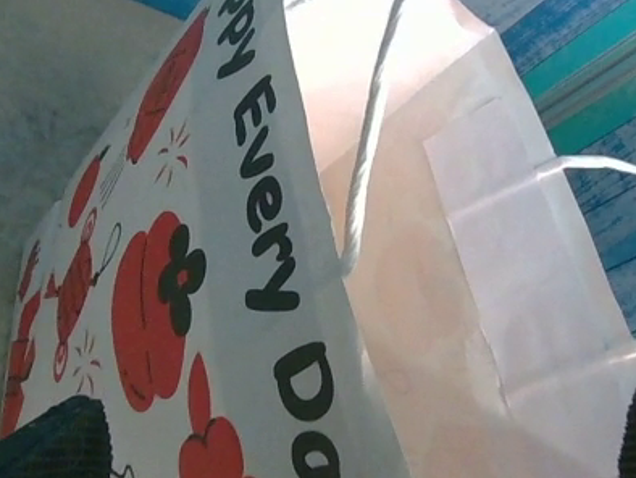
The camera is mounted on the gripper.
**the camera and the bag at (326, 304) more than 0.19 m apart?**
No

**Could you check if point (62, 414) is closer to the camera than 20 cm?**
Yes

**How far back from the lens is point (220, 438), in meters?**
0.153 m

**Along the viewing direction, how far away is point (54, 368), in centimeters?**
24.3 cm

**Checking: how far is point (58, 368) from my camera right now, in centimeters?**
24.0 cm

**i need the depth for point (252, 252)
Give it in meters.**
0.152 m

